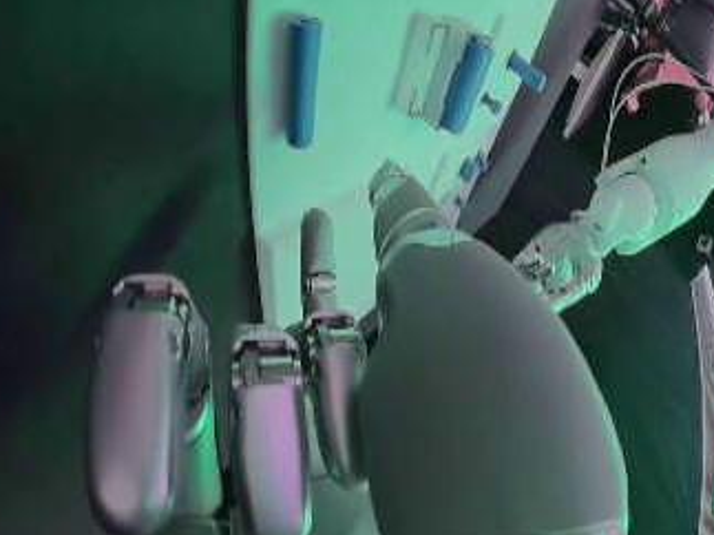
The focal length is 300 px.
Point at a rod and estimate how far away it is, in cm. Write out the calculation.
Pixel: (301, 82)
Edge pixels: (299, 147), (305, 17)
Size in the image = sqrt((305 - 299)^2 + (147 - 17)^2) = 130 px
Actual size: about 4.8 cm
Distance = focal length * actual size / size in the image = 300 * 4.8 / 130 = 11.1 cm
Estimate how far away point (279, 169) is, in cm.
15.2
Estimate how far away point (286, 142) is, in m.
0.14
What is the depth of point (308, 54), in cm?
10.4
